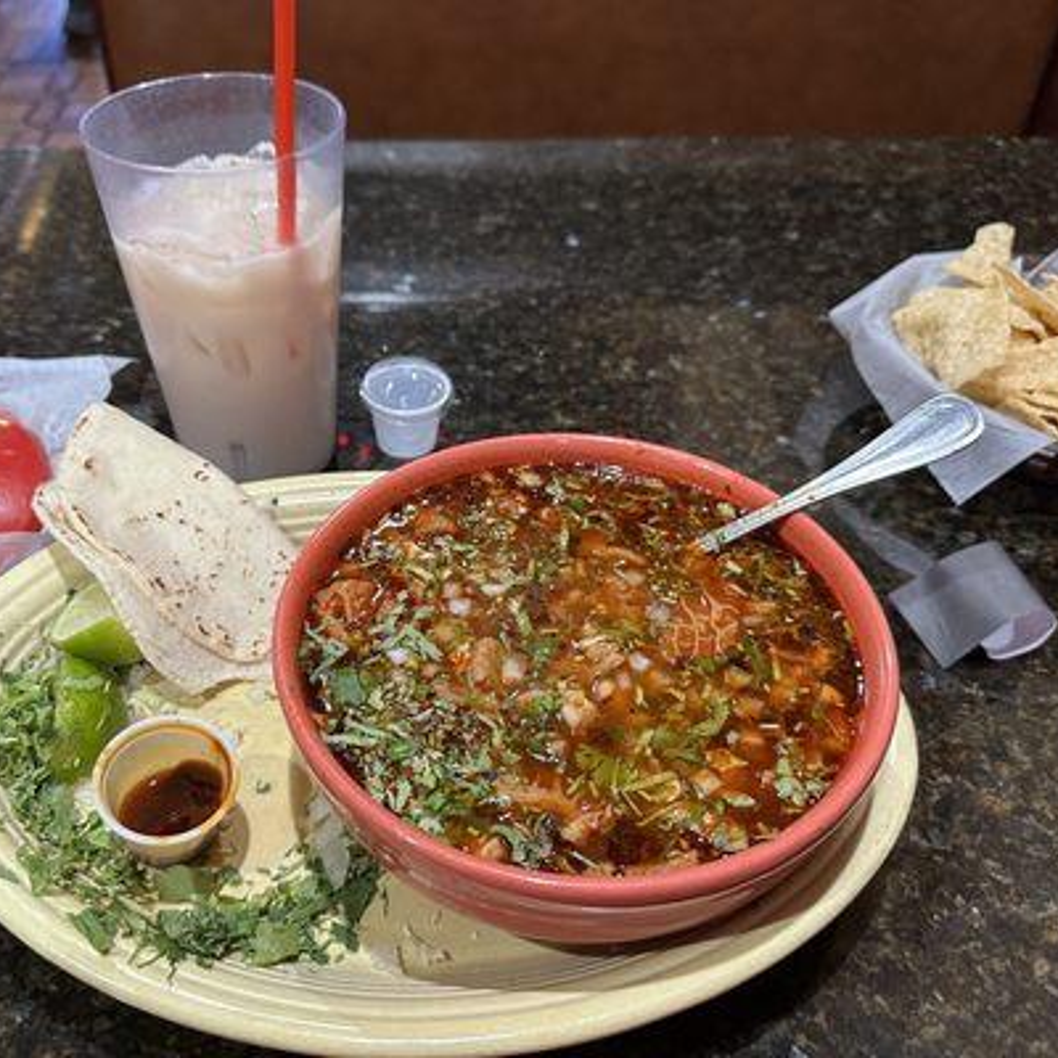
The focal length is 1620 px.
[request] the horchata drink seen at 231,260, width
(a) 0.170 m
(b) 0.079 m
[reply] b
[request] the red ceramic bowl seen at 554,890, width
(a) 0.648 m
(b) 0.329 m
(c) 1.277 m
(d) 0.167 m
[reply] d
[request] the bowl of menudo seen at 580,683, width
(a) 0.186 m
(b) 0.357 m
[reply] a
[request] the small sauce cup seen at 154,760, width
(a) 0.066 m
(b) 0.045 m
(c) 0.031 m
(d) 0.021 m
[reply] b
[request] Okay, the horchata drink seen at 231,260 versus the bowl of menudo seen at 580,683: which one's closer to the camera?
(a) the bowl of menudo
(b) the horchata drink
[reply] a
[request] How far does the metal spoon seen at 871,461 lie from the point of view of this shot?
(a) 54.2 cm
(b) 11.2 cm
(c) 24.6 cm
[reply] a
